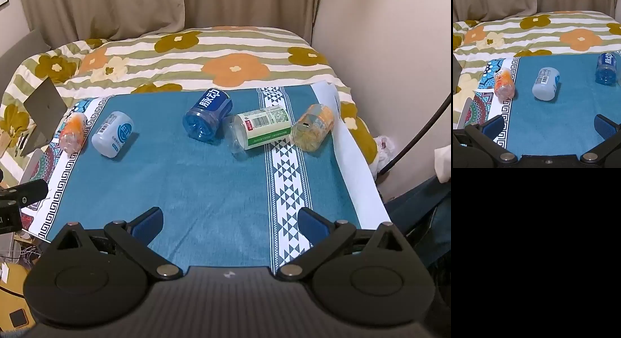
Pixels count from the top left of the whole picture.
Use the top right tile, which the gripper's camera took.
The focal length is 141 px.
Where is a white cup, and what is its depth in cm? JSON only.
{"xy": [546, 84], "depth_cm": 34.6}
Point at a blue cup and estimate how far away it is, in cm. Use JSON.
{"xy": [606, 68], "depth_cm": 36.8}
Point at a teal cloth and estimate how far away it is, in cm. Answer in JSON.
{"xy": [561, 113], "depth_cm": 35.3}
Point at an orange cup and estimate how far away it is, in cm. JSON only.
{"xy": [504, 85], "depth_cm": 35.7}
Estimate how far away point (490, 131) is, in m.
0.11
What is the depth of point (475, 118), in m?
0.35
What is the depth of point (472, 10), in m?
1.27
